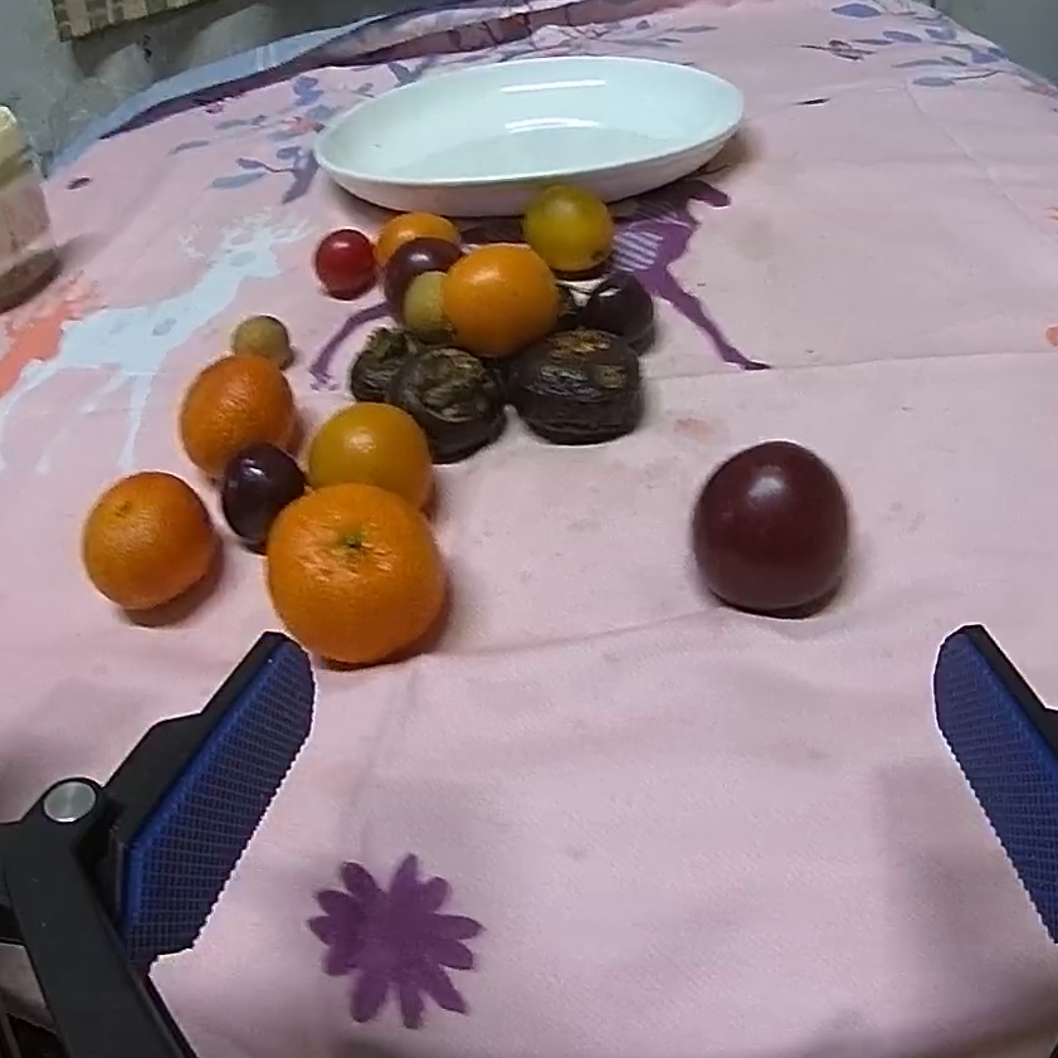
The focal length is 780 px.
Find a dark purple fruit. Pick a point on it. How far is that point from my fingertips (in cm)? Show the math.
Where the fingertips would meet: at (634, 633), depth ≈ 12.9 cm
Dark purple fruit: at (773, 507), depth ≈ 17.5 cm
Ahead = object depth − fingertip depth = 17.5 − 12.9 = 4.6 cm
Right of the fingertips ≈ 3.2 cm
Down from the fingertips ≈ -1.6 cm
Total distance = √(ahead² + right² + down²) = √(4.6² + 3.2² + (-1.6)²) = 5.8 cm
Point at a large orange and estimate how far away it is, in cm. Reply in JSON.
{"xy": [354, 564], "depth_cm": 16.7}
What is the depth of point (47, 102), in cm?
118.8
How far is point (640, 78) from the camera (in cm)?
50.4
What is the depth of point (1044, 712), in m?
0.081
